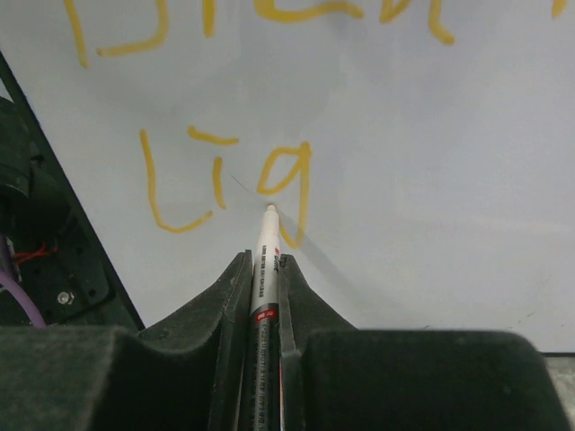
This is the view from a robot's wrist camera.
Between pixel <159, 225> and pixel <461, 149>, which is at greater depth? pixel <159, 225>
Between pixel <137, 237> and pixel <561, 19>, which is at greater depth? pixel <137, 237>
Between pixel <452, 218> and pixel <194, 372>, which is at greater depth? pixel <452, 218>
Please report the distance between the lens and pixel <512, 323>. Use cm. around 25.5 cm
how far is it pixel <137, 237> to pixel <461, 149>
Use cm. around 16.9 cm
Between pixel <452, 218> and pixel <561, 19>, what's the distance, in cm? around 9.4 cm
